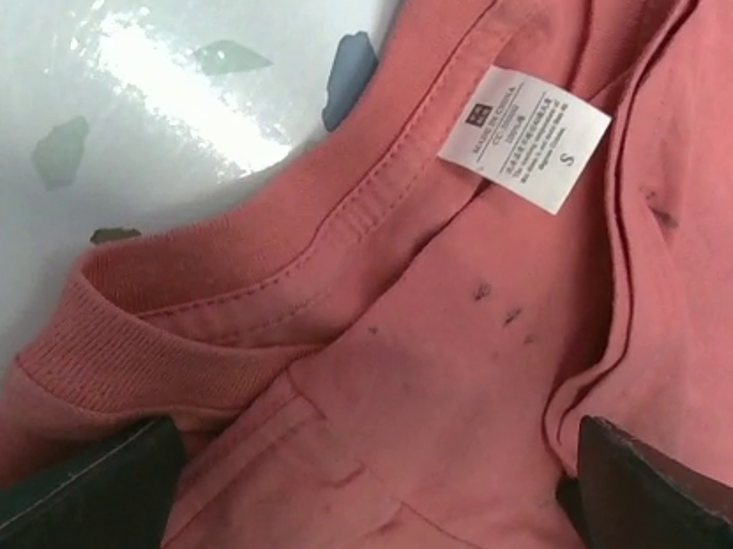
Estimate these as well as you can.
Does the small white label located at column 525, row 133 need to move down or up in the image so that it reaches the t-shirt located at column 378, row 346?
(A) down
(B) up
Answer: (A)
Horizontal direction for moving the t-shirt located at column 378, row 346 to the small white label? (left/right)
(A) left
(B) right
Answer: (B)
